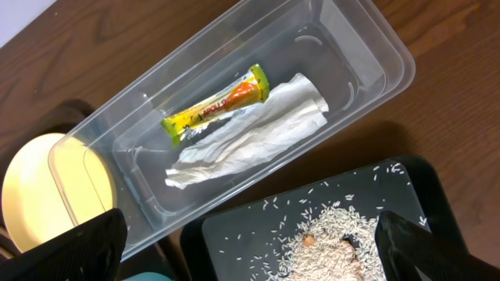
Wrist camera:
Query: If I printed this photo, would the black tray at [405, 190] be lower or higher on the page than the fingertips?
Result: higher
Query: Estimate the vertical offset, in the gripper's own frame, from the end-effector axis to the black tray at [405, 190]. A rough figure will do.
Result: 92 millimetres down
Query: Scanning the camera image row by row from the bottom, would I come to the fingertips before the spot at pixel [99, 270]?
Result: no
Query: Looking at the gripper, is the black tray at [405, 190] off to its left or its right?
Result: right
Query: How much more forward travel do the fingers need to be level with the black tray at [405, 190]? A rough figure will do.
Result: 153 millimetres
